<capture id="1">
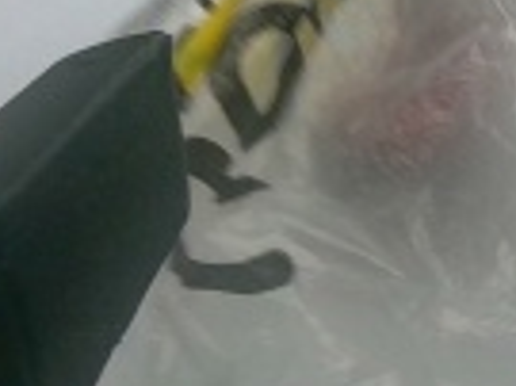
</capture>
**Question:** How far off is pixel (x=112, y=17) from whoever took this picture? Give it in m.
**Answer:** 0.377 m.

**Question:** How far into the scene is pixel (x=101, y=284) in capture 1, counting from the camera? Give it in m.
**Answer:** 0.089 m.

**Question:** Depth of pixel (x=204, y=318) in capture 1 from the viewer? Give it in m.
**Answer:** 0.270 m.

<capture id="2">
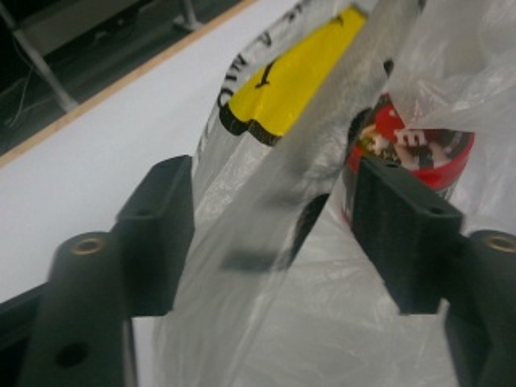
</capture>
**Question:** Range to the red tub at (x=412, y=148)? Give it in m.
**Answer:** 0.178 m.

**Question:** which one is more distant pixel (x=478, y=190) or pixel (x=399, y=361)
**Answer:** Pixel (x=478, y=190).

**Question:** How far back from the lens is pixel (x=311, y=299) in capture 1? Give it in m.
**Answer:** 0.263 m.

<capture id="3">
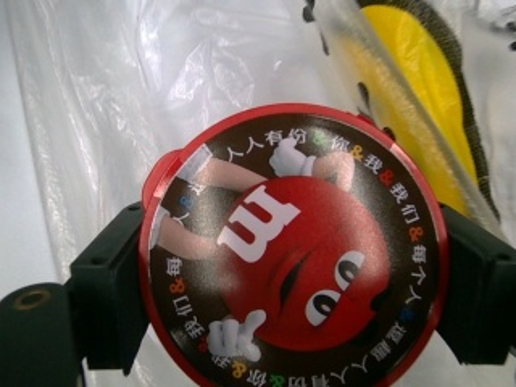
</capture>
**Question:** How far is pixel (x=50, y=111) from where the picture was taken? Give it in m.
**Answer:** 0.179 m.

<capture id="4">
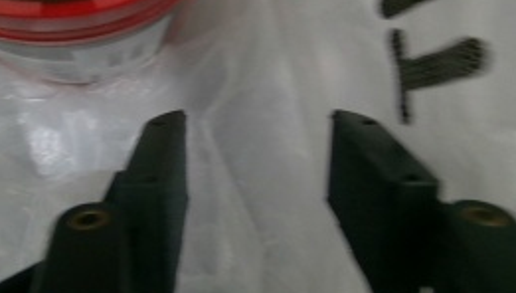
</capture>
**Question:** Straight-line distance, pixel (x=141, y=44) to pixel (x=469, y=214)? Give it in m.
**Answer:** 0.068 m.

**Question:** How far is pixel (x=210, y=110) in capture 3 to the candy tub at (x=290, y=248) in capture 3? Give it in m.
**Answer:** 0.126 m.

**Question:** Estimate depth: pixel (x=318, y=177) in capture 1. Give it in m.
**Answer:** 0.288 m.

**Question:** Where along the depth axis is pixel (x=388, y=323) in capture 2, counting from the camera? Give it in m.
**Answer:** 0.198 m.

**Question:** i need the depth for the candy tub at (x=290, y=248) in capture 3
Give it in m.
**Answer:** 0.076 m.

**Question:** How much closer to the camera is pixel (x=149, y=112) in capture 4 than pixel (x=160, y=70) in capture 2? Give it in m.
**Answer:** 0.285 m.

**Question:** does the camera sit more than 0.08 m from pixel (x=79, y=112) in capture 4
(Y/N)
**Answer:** Y.

